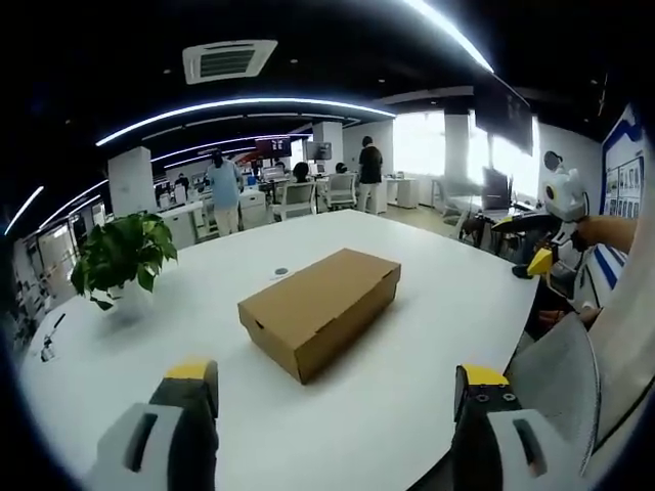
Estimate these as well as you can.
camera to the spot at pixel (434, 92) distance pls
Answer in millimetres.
2819 millimetres
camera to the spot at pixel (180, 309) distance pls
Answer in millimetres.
466 millimetres
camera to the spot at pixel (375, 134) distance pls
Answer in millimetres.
5068 millimetres
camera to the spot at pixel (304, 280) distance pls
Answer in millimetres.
404 millimetres
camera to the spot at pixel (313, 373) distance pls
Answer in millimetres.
310 millimetres
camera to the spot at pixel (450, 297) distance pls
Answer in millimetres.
481 millimetres
